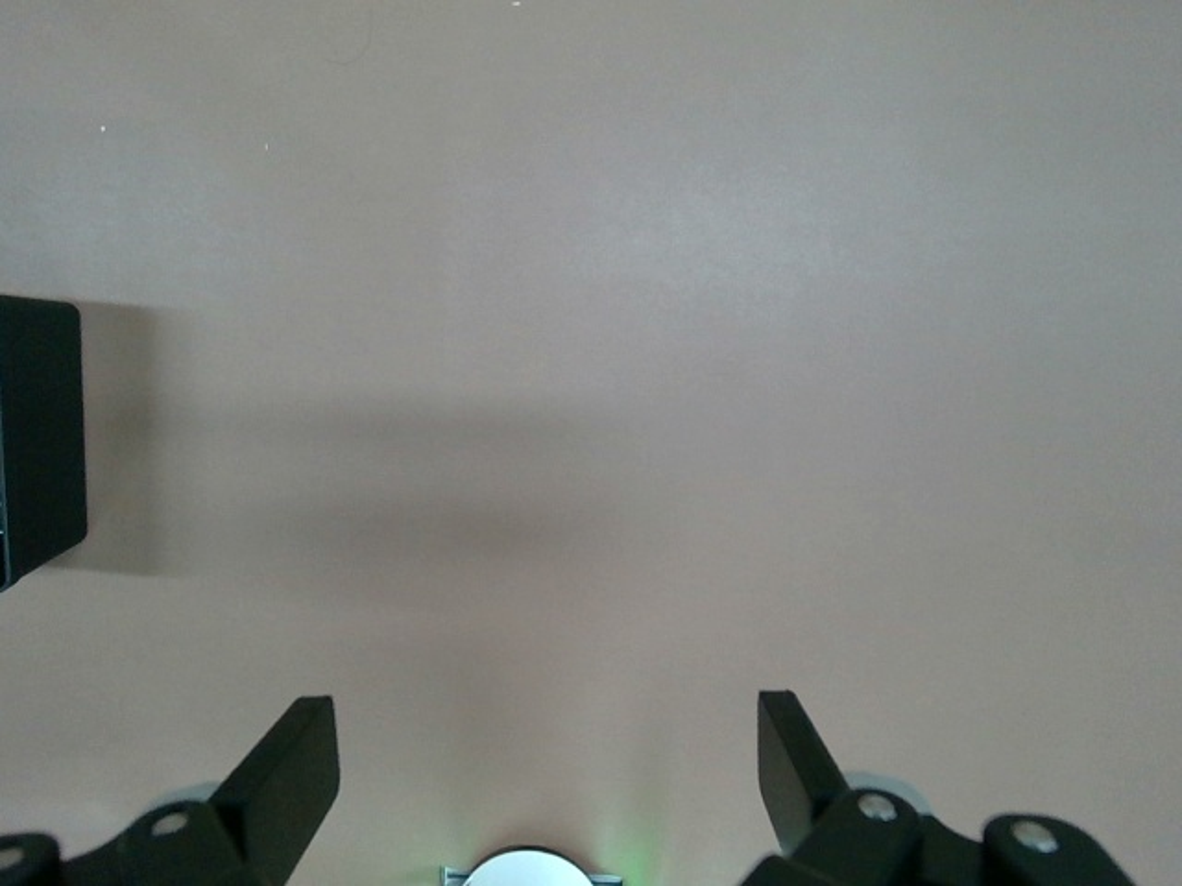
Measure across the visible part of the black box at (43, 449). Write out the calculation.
True size: about 22.0 cm
Edges: (43, 301), (43, 562)
Apparent size = 562 - 301 = 261 px
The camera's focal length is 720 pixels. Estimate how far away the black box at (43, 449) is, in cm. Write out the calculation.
Distance = focal length * true size / apparent size = 720 * 22.0 / 261 = 60.7 cm
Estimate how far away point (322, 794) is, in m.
0.141
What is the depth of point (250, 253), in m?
0.624
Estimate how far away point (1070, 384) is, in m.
0.627
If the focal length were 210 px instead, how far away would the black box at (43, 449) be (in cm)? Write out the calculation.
Distance = focal length * true size / apparent size = 210 * 22.0 / 261 = 17.7 cm
